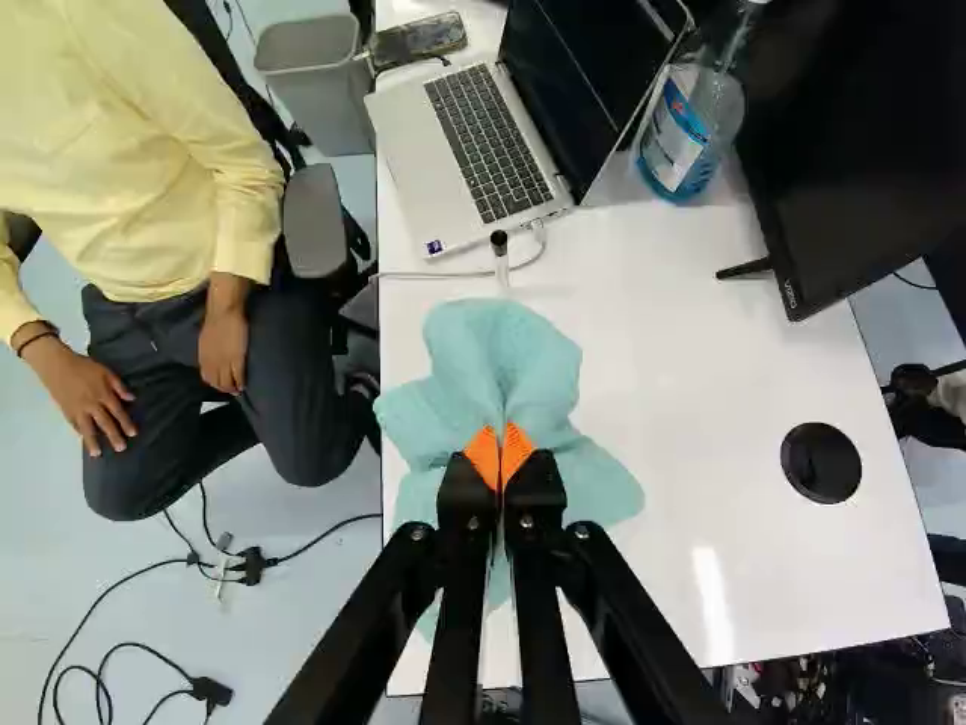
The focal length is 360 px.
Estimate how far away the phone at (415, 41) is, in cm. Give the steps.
True size: about 15.8 cm
Edge pixels: (371, 53), (464, 29)
Size in the image = sqrt((464 - 371)^2 + (53 - 29)^2) = 96 px
Distance from the camera = focal length * true size / size in the image = 360 * 15.8 / 96 = 59.2 cm
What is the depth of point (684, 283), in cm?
46.8
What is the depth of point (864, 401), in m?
0.419
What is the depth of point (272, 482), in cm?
121.1
